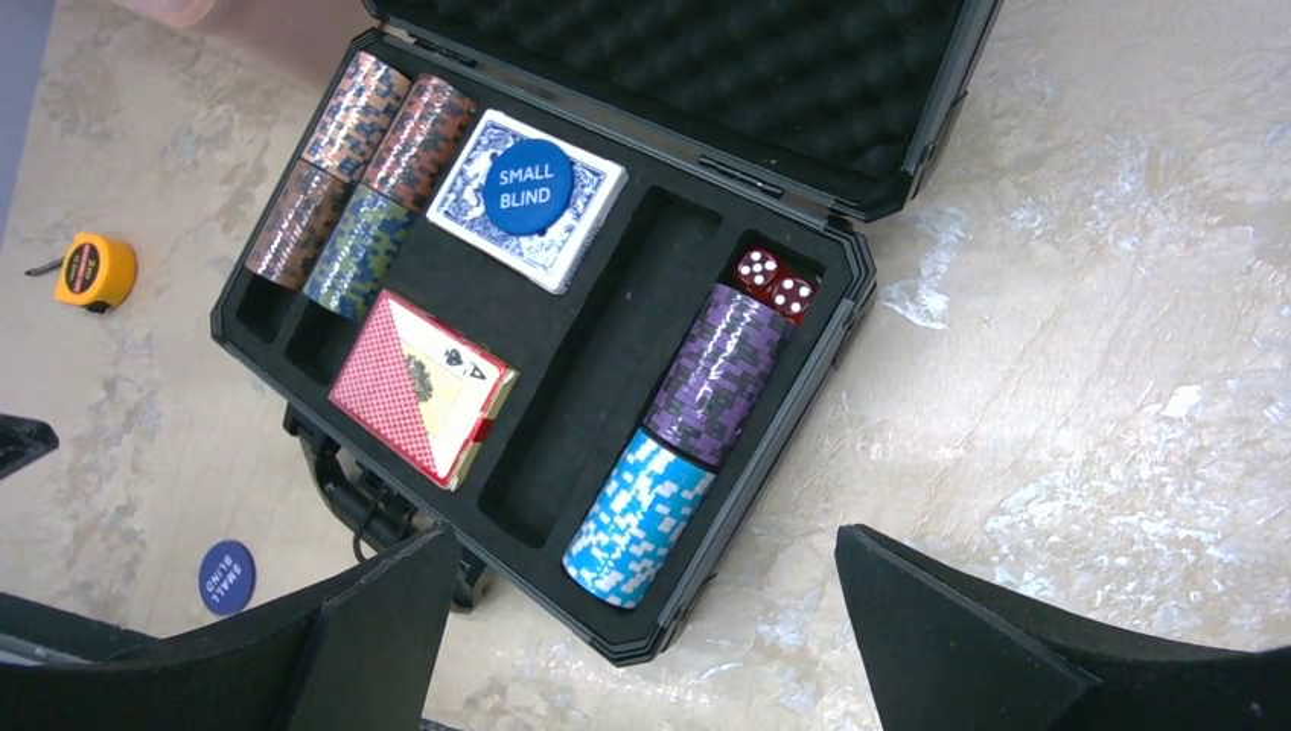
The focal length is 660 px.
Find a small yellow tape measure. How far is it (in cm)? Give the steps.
Location: (96, 267)
Opposite edges: (71, 303), (94, 235)
Size in the image = sqrt((94 - 71)^2 + (303 - 235)^2) = 72 px
Actual size: about 5.4 cm
Distance from the camera = focal length * actual size / size in the image = 660 * 5.4 / 72 = 49.5 cm
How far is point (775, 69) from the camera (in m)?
0.276
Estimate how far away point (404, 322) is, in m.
0.333
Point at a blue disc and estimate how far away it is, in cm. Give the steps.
Location: (530, 174)
Opposite edges: (493, 222), (563, 152)
Size in the image = sqrt((563 - 493)^2 + (222 - 152)^2) = 99 px
Actual size: about 4.8 cm
Distance from the camera = focal length * actual size / size in the image = 660 * 4.8 / 99 = 32.0 cm
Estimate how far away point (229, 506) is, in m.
0.440
